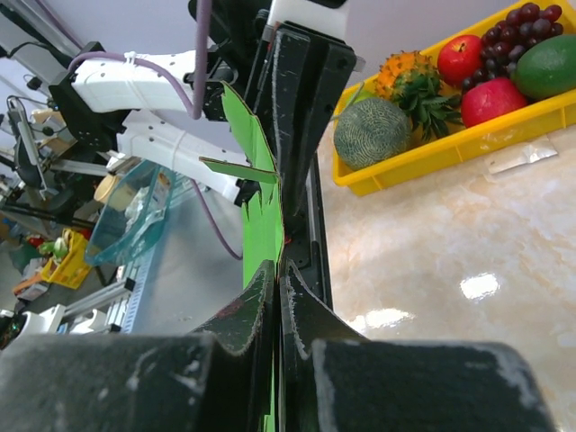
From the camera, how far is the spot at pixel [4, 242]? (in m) Roughly 3.84m.
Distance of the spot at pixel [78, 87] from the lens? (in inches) Roughly 17in.
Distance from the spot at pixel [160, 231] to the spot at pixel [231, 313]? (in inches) Roughly 36in.
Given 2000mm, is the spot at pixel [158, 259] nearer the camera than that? Yes.
